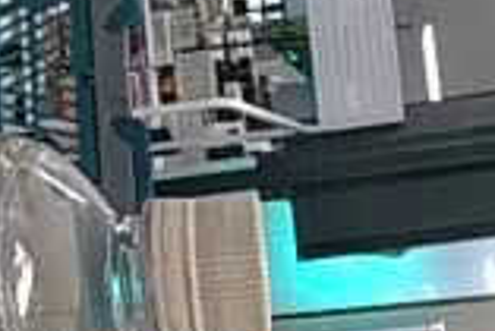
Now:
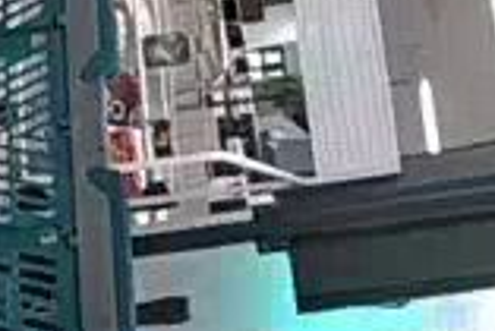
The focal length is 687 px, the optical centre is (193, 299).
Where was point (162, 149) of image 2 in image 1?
[167, 95]
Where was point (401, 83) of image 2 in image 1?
[405, 27]
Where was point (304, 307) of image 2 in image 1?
[306, 254]
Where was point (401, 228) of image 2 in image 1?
[403, 177]
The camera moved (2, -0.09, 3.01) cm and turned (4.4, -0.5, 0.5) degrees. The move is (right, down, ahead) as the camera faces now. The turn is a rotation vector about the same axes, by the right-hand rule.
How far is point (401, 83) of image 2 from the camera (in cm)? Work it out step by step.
In image 1: (405, 27)
Lens distortion: small
Without the rotation = (405, 27) rotated by (-4.4, 0.5, -0.5) degrees = (404, 84)
Disparity in x = 404 − 401 = 3 px, too small to triangulate
Estimated depth ≈ 588.4 cm
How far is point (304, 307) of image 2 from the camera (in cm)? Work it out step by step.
In image 1: (306, 254)
Lens distortion: small
Without the rotation = (306, 254) rotated by (-4.4, 0.5, -0.5) degrees = (312, 306)
Disparity in x = 312 − 304 = 8 px, too small to triangulate
Estimated depth ≈ 161.0 cm
